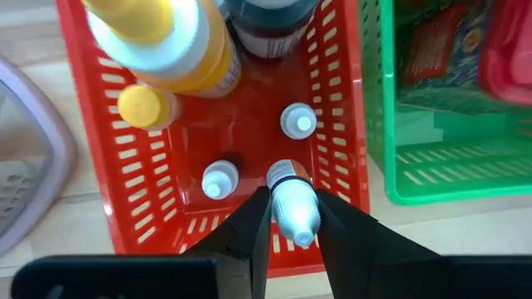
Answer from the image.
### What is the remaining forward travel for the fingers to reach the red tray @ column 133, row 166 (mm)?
About 23 mm

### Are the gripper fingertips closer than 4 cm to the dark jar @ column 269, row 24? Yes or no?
No

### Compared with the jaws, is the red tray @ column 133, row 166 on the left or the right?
Left

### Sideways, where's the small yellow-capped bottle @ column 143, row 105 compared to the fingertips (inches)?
Left by 2.2 in

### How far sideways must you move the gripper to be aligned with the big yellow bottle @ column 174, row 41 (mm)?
Left by 33 mm

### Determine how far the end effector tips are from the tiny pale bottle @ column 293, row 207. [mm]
About 21 mm

